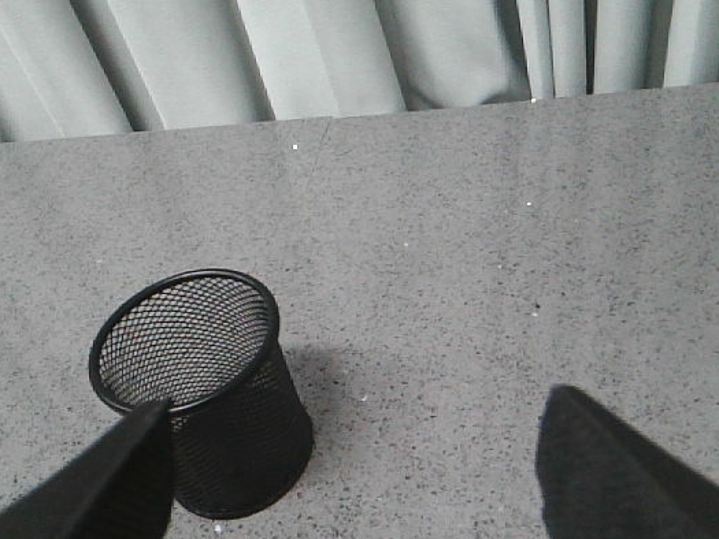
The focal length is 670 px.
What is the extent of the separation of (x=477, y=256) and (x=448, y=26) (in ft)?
0.877

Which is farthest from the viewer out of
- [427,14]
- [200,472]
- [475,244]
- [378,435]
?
[427,14]

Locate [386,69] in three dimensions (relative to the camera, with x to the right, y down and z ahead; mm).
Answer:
(26, -189, 630)

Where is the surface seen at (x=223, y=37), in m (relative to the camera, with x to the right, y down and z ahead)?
(-0.128, -0.219, 0.633)

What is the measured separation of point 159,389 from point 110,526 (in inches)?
11.65

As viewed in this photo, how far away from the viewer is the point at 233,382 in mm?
285

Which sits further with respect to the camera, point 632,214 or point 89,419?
point 632,214

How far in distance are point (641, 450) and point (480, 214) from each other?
0.418 m

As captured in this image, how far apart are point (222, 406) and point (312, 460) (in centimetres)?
9.5

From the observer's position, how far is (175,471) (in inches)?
4.28

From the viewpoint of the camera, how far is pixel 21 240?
580 mm

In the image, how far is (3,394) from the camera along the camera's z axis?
44.2 centimetres

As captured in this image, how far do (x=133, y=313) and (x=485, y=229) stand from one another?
0.844 ft

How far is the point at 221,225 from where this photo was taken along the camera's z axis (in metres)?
0.545

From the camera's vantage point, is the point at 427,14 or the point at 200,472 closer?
the point at 200,472

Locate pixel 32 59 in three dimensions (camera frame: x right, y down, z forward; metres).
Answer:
(-0.314, -0.202, 0.645)

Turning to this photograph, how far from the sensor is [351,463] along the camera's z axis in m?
0.361

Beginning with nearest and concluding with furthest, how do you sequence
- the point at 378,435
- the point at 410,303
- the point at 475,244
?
the point at 378,435
the point at 410,303
the point at 475,244

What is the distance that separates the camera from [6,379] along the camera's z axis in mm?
452

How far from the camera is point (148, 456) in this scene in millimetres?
97

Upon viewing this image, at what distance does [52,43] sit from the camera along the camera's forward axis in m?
0.635

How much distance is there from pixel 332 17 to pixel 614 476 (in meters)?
0.557

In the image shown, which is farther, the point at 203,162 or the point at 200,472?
the point at 203,162
